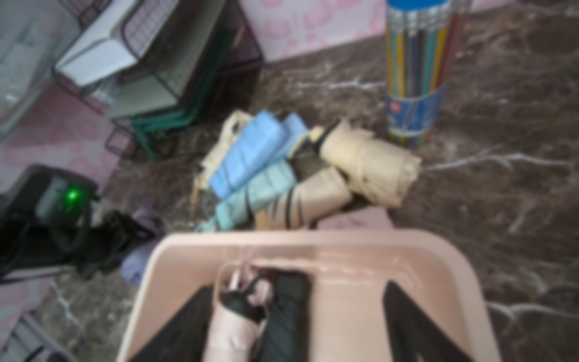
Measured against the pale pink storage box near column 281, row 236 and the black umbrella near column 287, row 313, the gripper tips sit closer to the pale pink storage box.
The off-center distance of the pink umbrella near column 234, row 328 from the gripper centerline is 0.067 m left.
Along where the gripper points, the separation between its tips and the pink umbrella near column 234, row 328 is 0.078 m.
